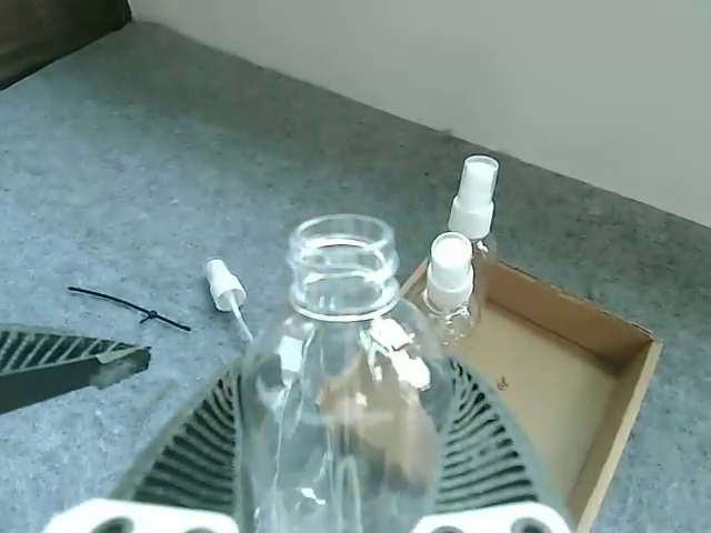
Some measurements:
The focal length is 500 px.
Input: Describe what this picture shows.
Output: A gripper holds a clear open bottle above a grey surface, with a loose white spray top, a thin black tie and a cardboard box containing spray bottles nearby.
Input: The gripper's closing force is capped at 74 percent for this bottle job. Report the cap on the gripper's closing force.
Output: The closing force is capped at 74 percent.
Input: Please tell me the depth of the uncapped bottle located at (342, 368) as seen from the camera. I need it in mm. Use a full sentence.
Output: The camera is separated from the uncapped bottle located at (342, 368) by 98 mm.
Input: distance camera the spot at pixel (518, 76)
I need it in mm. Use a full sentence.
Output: The spot at pixel (518, 76) sits 431 mm from the camera.
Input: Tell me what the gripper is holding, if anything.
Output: The gripper is holding a clear, open bottle.
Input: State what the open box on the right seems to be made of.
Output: It seems to be made of brown cardboard.
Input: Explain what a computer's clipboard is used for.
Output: It temporarily holds copied or cut data so that it can be pasted elsewhere.
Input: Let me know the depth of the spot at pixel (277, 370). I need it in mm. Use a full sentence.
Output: The range from the camera to the spot at pixel (277, 370) is 101 mm.
